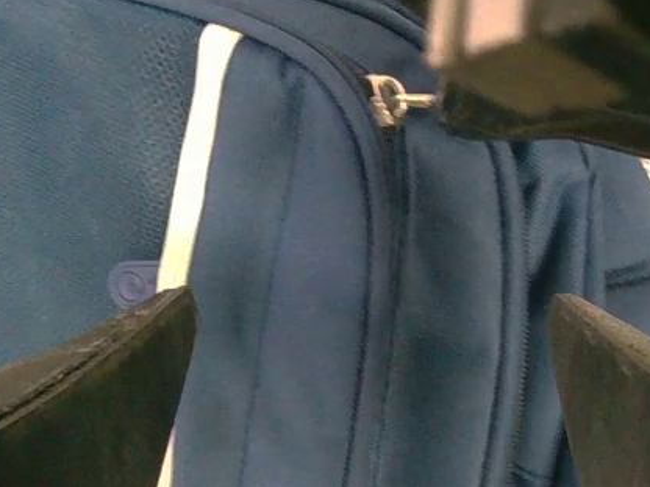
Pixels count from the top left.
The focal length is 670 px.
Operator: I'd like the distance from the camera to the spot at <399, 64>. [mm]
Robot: 165
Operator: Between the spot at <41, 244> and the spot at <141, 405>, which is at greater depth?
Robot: spot at <41, 244>
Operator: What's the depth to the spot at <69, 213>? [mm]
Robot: 191
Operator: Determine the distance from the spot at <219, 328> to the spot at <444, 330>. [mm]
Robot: 57
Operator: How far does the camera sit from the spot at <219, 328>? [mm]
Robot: 174
